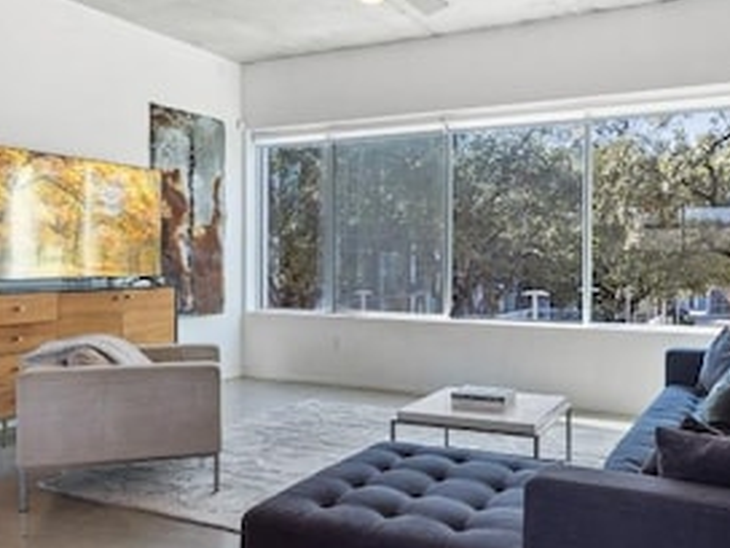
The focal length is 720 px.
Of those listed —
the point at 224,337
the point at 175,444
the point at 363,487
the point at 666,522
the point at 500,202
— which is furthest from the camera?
the point at 224,337

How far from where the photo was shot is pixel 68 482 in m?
3.90

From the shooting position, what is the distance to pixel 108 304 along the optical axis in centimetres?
512

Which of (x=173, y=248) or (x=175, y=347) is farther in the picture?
(x=173, y=248)

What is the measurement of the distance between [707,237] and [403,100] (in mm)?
2703

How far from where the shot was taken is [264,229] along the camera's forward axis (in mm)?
7209

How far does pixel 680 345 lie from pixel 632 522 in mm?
3701

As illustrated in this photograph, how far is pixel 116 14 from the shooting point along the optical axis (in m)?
5.69

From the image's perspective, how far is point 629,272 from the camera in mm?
5268

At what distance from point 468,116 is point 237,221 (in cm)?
248

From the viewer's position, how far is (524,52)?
5.57m

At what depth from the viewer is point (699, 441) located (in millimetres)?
1703

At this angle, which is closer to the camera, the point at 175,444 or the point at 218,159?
the point at 175,444

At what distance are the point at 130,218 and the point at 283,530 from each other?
392cm

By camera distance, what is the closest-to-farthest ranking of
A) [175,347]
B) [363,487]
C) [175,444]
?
[363,487] → [175,444] → [175,347]

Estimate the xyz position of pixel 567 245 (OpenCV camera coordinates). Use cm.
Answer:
(161, -22, 554)

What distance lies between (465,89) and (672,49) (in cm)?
162

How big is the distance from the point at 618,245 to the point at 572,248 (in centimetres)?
35

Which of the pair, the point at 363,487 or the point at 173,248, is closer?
the point at 363,487

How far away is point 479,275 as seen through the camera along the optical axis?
234 inches

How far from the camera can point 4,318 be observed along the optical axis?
444 centimetres

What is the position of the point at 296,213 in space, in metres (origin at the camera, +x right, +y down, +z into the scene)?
(-0.62, -0.58, 6.99)

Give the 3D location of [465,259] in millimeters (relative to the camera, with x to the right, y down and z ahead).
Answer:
(868, -126, 6012)
